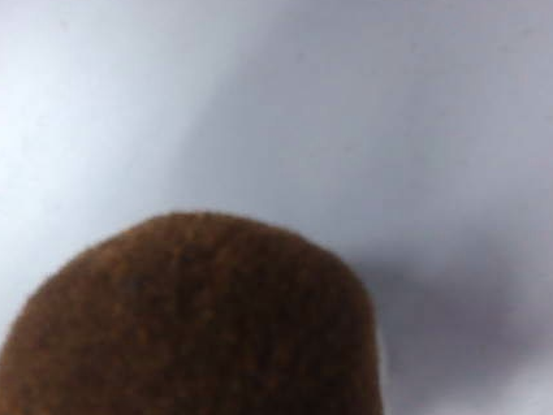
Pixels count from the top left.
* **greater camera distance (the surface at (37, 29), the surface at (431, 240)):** surface at (37, 29)
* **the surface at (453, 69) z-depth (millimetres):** 166
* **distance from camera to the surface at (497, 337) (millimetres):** 166
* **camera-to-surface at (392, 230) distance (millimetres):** 171
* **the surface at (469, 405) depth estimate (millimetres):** 168
